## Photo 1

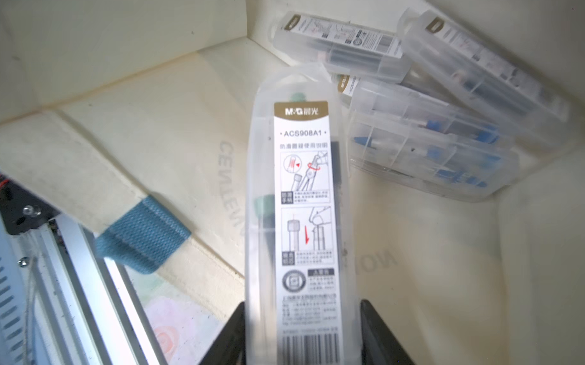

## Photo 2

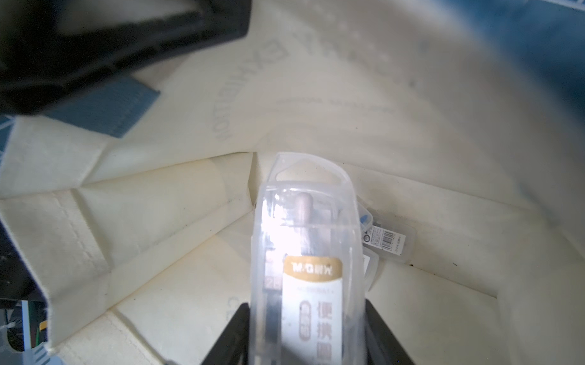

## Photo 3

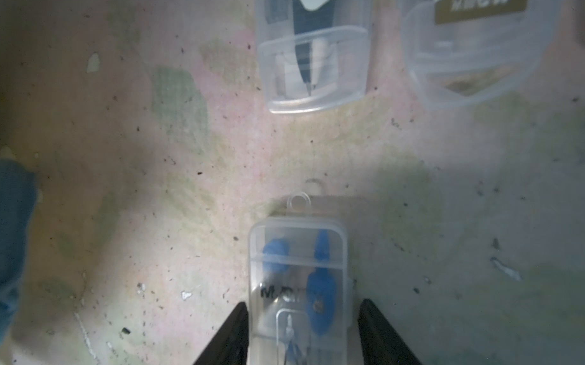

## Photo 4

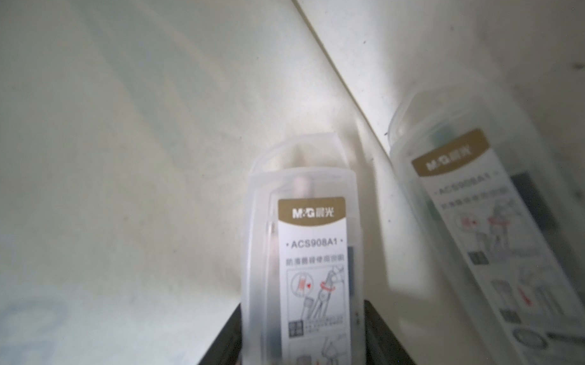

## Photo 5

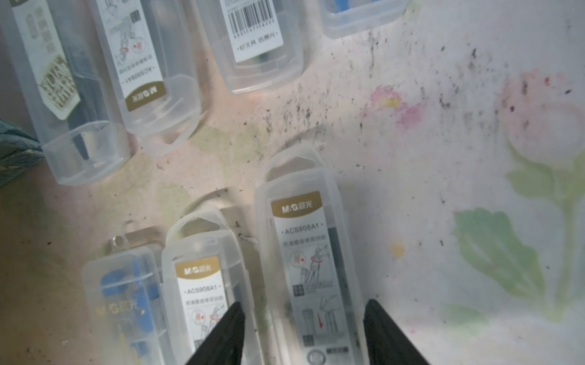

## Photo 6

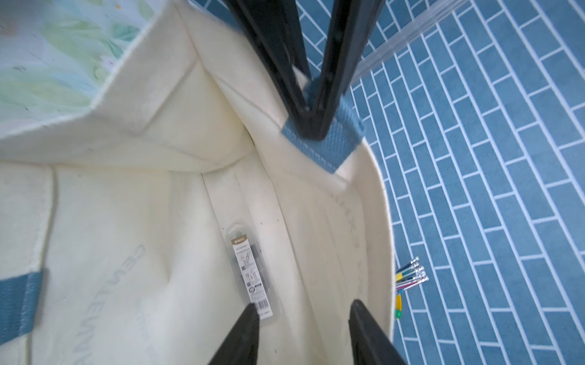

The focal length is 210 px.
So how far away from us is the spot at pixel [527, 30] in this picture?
19.1 inches.
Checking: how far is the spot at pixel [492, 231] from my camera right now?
18.7 inches.
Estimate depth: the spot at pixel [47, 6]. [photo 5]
4.9 inches.
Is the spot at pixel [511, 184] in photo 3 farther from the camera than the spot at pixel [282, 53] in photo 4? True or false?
False.
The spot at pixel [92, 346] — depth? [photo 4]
3.5 inches.
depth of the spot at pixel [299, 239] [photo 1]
2.9 inches.
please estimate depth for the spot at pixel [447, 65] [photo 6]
23.2 inches.
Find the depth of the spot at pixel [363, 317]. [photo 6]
3.1 inches.
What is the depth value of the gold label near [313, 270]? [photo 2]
2.7 inches.
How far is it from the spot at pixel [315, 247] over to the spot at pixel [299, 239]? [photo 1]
0.2 inches.
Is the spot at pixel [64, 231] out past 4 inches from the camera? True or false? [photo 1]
True.
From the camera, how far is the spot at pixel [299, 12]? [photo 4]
3.9 inches.
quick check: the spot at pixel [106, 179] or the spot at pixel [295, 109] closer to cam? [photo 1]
The spot at pixel [295, 109].
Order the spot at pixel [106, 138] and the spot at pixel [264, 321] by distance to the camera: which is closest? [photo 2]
The spot at pixel [264, 321].
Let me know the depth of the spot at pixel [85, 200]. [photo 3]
5.3 inches.
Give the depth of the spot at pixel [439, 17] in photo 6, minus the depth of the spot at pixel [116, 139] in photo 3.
19.1 inches.
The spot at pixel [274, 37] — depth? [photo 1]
8.7 inches.
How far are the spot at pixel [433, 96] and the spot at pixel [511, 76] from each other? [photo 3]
1.0 inches.
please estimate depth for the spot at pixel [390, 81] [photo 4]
3.7 inches.
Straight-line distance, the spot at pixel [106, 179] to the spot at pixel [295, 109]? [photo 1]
4.0 inches.
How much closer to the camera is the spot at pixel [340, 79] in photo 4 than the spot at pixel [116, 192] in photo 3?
1.2 inches.
